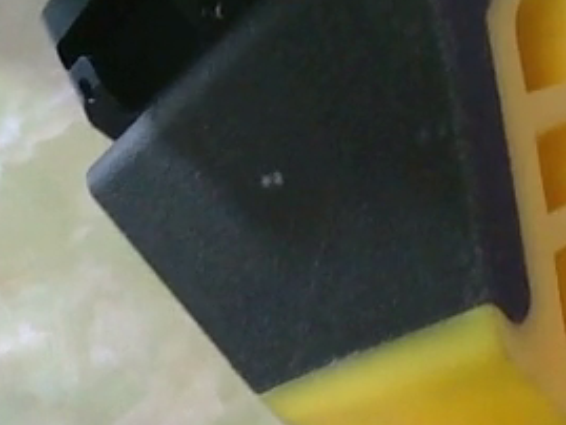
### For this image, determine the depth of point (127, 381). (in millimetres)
291 millimetres

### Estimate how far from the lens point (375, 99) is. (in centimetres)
6.5 centimetres

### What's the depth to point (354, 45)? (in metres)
0.065 metres

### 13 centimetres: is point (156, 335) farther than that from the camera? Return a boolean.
True

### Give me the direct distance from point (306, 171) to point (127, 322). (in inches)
9.4 inches

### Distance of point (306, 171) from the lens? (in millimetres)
73 millimetres

